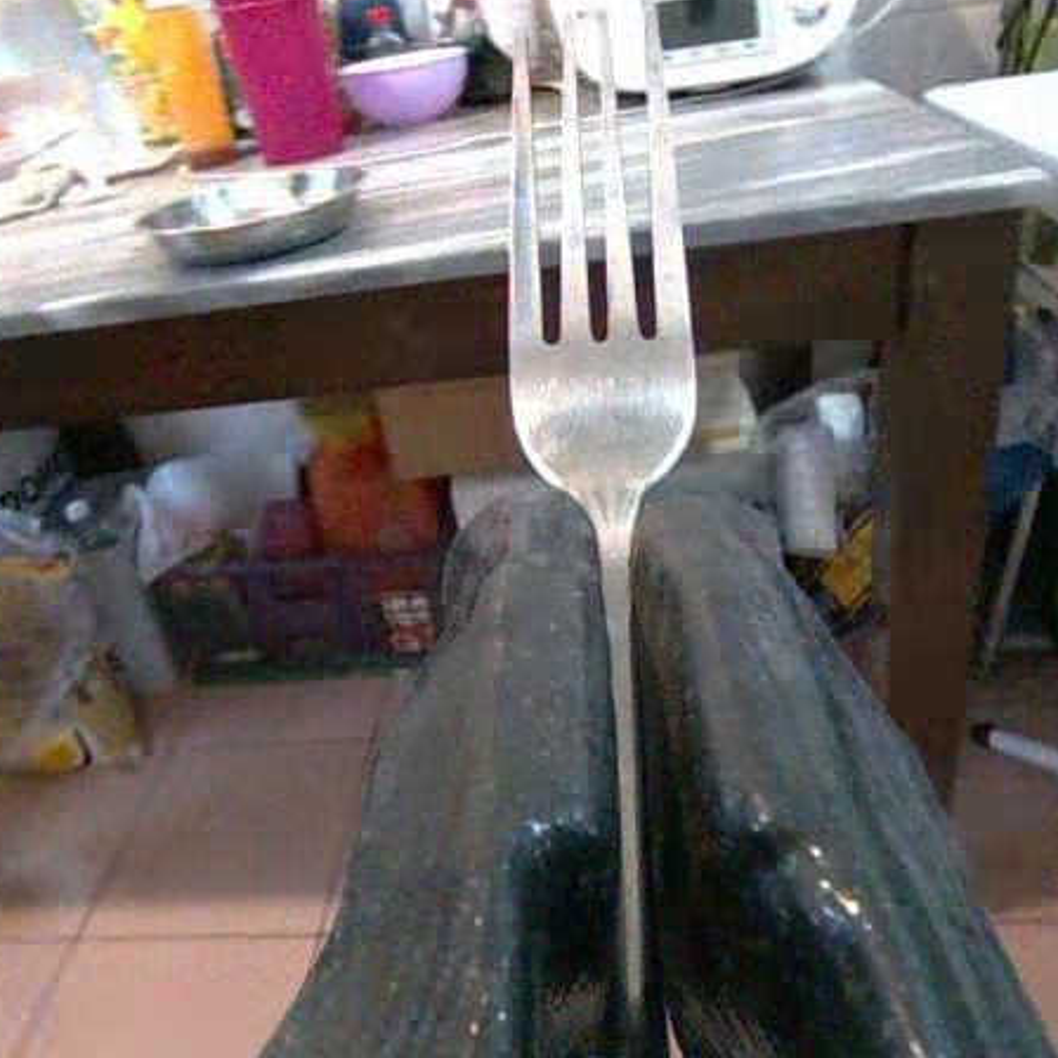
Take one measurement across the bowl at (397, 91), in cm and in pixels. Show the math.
Physical size ≈ 11.8 cm
Opposite edges: (353, 101), (466, 76)
Apparent size = √((466 - 353)² + (101 - 76)²) = 116 px
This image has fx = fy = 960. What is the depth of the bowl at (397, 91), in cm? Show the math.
Depth = focal length · physical size / apparent size = 960 · 11.8 / 116 = 97.7 cm
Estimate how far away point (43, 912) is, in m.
1.059
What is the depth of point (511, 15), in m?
1.050
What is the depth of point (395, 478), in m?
1.198
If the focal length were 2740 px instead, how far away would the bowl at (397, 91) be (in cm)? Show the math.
Depth = focal length · physical size / apparent size = 2740 · 11.8 / 116 = 278.7 cm
